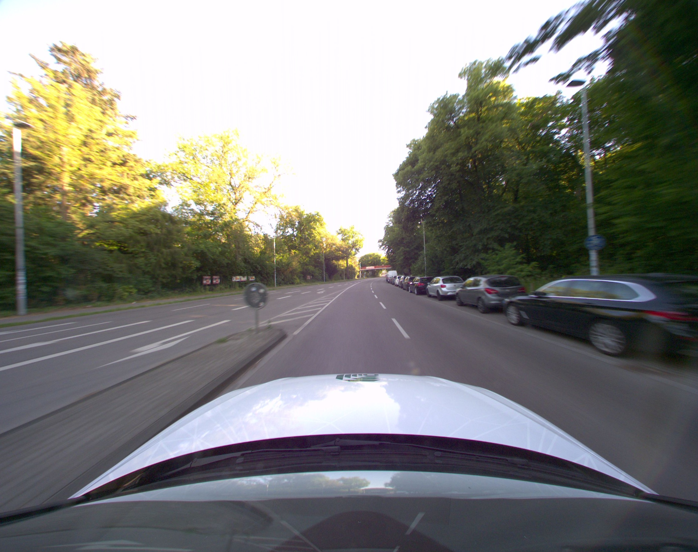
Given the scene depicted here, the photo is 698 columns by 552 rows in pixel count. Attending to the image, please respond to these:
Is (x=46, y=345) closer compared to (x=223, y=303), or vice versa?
(x=46, y=345)

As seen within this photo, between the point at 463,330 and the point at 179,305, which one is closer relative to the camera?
the point at 463,330

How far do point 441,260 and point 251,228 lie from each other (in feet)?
88.4

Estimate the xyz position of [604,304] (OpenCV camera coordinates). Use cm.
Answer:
(478, 57, 498)

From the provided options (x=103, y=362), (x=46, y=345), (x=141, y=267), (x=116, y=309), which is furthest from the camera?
(x=141, y=267)

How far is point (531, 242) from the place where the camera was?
2628 cm

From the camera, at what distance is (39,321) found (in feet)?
35.8

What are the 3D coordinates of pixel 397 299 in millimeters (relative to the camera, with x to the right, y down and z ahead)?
(2875, 1631, 17095)

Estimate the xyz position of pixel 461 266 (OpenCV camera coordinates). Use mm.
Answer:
(9986, -717, 24339)

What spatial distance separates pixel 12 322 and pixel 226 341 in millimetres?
12210

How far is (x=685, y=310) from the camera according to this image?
396 centimetres

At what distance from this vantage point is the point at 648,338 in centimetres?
419

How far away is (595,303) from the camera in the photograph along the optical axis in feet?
16.9

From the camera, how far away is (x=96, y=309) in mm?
15150

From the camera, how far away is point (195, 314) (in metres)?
11.9

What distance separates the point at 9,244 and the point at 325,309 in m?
14.4

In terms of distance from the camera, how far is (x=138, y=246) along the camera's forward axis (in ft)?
63.7

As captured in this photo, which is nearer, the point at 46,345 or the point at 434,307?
the point at 46,345

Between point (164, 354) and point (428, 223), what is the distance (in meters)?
24.4

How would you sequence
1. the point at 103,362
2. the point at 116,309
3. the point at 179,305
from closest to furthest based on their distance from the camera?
1. the point at 103,362
2. the point at 116,309
3. the point at 179,305

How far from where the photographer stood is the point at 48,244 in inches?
505

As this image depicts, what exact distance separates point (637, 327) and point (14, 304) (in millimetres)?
21847

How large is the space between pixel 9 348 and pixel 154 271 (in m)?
15.0
